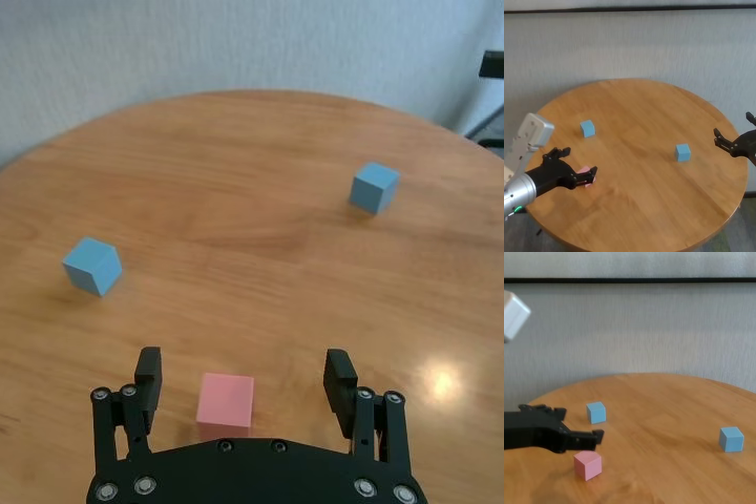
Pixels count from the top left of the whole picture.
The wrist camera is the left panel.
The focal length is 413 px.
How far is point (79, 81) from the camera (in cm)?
49.8
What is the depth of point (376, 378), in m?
0.271
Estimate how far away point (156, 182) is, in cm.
43.5
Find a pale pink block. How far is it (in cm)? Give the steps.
Position in the image: (226, 401)
Endpoints: (197, 405), (252, 410)
Size in the image = √((252 - 197)² + (410 - 405)²) = 55 px
Actual size ≈ 3.1 cm
Distance from the camera = focal length · actual size / size in the image = 413 · 3.1 / 55 = 23.3 cm
